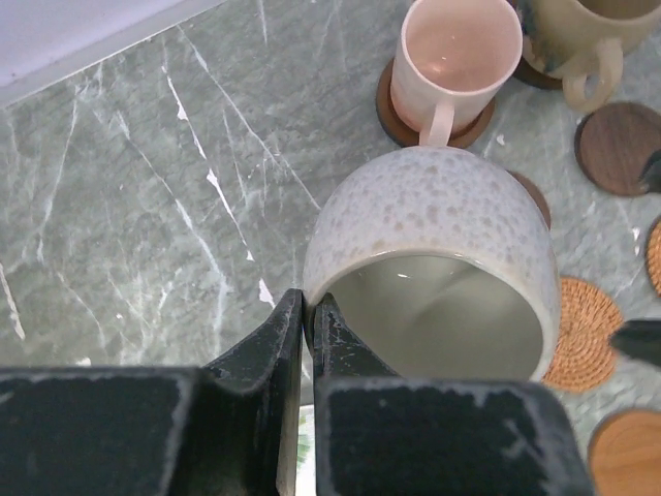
Taking the spot at 375,192 as the closer one, how much farther is the spot at 159,214 in cm? Tell me briefly.
Looks like 24.9 centimetres.
Is the spot at 272,371 or is the spot at 51,246 the farther one from the camera? Tell me briefly.
The spot at 51,246 is the more distant one.
Along the viewing direction, how far away is the spot at 170,49 in cm? Tell me briefly.
40.2 centimetres or so.
